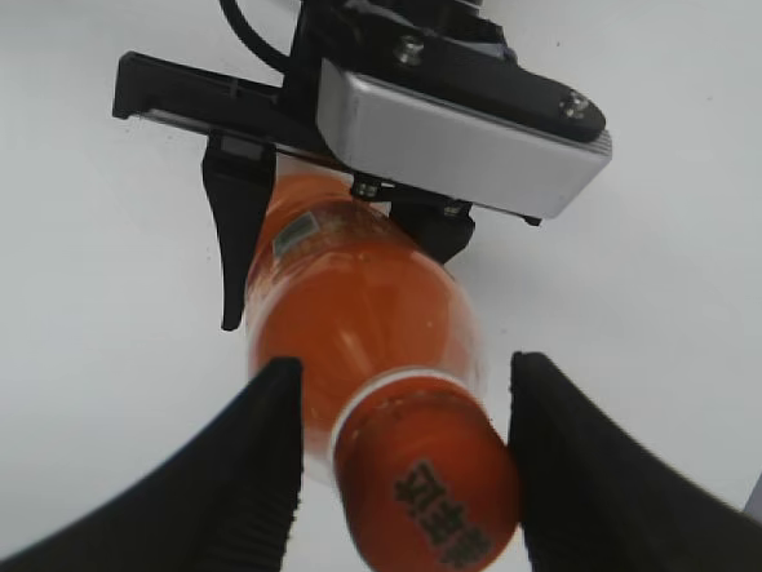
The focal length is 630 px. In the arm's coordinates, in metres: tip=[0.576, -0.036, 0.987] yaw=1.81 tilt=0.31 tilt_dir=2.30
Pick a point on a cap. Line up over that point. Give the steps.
Cap: pixel (434, 495)
Going straight down, the gripper lands at: (410, 402)
Error right in the picture ~ -0.006 m (as if seen from straight overhead; perspective puts the point's pixel right of the landing spot)
Error up in the picture ~ 0.004 m
Picture right, in the arm's axes = (cos(yaw), sin(yaw)) = (cos(1.81), sin(1.81)) = (-0.237, 0.972)
Picture up, in the arm's axes = (-sin(yaw), cos(yaw)) = (-0.972, -0.237)
Move = error right * picture right + error up * picture up = -0.006 * (-0.237, 0.972) + 0.004 * (-0.972, -0.237) = (-0.002, -0.007) m
Goal = tip + move = (0.576, -0.036) + (-0.002, -0.007) = (0.574, -0.043) m
Distance to move = sqrt((-0.002)**2 + (-0.007)**2) = 0.007 m
Lined up before moving (within 0.02 m)? 0.007 < 0.02, so yes
